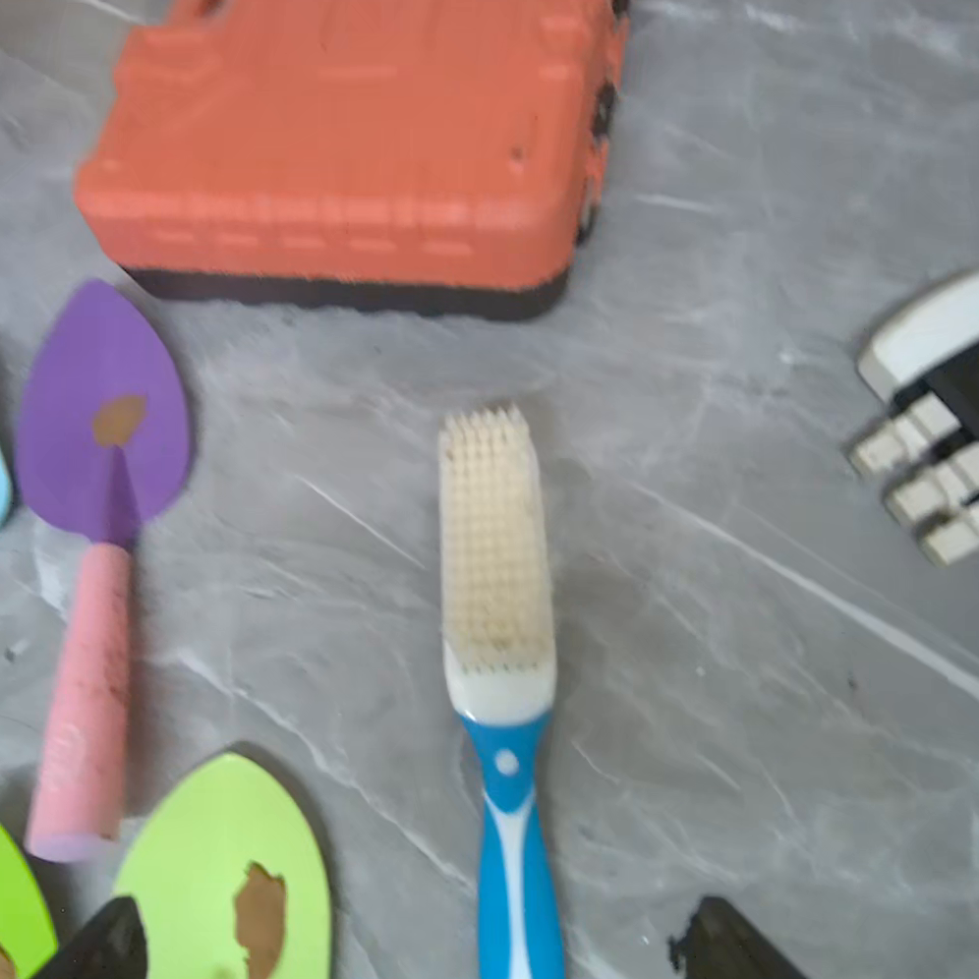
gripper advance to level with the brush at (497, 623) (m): 0.10
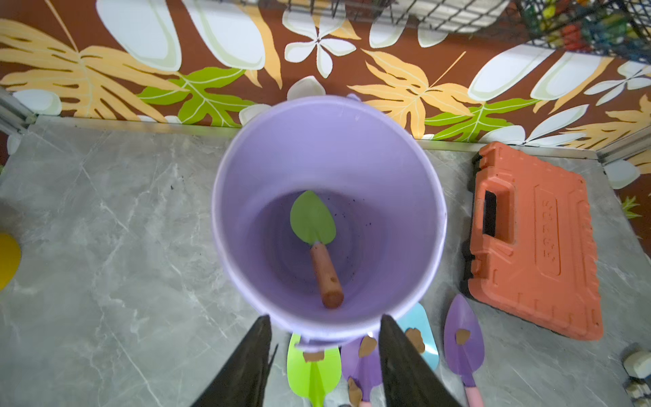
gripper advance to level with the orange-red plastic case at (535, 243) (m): 0.23
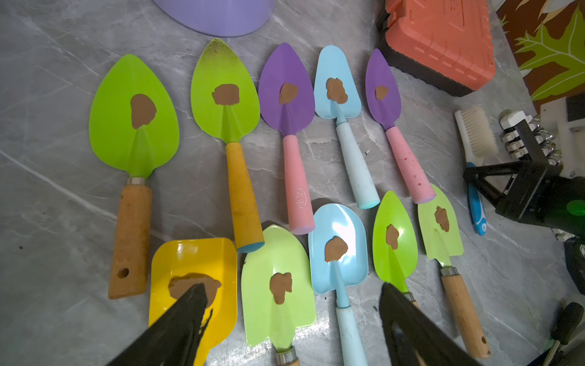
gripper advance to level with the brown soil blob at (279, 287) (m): 0.08
